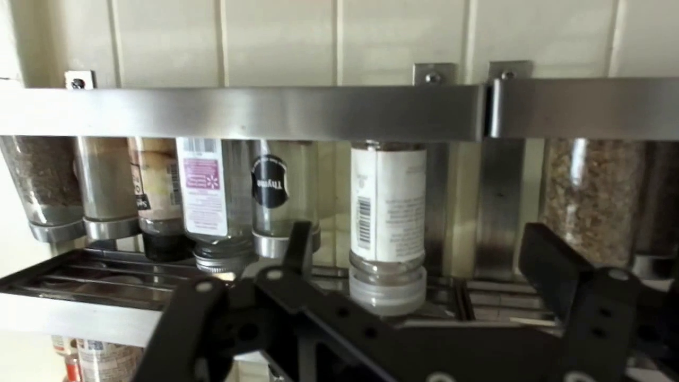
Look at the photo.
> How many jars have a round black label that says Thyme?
There is one jar with a round black Thyme label.
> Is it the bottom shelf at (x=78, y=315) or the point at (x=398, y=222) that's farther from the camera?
The bottom shelf at (x=78, y=315) is the farther one.
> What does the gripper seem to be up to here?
It seems to be reaching toward the rack, perhaps to pick up or put back a spice jar.
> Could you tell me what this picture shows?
A black gripper is in front of a metal wall rack holding various spice jars and bottles, with a pale panelled wall behind it.
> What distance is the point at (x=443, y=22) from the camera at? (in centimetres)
It's 24.2 centimetres away.
